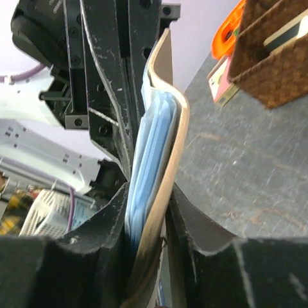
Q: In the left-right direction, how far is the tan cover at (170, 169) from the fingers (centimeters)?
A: The side-to-side move that centers the gripper on the tan cover at (170, 169) is 0.8 cm right.
